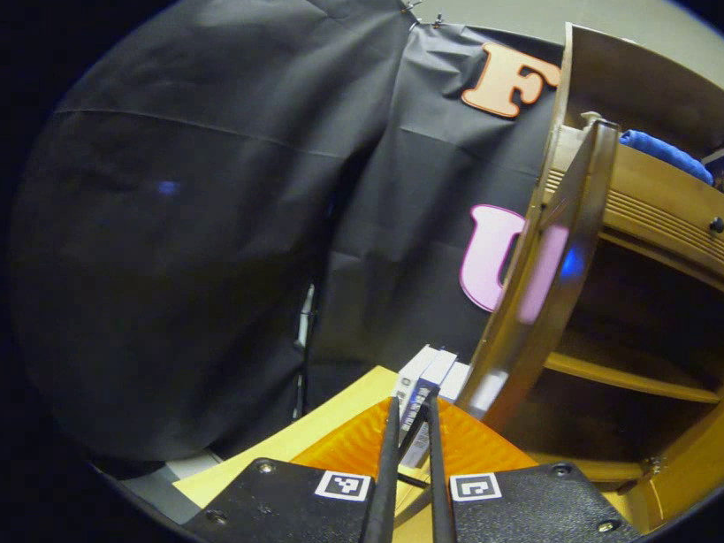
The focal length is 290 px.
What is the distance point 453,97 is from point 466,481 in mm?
877

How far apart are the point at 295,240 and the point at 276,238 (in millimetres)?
50

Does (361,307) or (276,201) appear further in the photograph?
(361,307)

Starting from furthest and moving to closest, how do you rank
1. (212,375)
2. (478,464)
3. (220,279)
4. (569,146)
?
(212,375) → (220,279) → (569,146) → (478,464)

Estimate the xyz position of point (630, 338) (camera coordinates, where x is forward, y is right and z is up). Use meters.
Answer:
(0.452, 0.663, -0.200)

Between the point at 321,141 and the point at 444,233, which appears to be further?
the point at 444,233

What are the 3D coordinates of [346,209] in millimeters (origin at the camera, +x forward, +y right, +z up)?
(651, -39, 165)

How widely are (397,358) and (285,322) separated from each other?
14.54 inches

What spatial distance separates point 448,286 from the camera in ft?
2.457

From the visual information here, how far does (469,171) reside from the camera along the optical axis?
0.669 meters

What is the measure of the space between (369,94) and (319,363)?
80.3cm

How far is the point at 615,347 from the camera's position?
40.0 cm

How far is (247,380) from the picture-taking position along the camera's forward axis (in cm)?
64.0

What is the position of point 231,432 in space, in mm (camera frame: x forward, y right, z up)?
(607, -395, -490)

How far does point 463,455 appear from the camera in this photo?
0.077 metres

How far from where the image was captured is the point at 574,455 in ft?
1.225

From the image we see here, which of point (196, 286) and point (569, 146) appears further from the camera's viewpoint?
point (196, 286)

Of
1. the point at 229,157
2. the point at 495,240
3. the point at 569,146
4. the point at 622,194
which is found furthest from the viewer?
the point at 495,240

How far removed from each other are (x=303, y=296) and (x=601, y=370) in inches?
26.08

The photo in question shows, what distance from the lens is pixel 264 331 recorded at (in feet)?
2.095

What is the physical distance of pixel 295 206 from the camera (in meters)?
0.517

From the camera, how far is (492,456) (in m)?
0.073

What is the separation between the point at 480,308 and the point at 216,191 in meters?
0.703
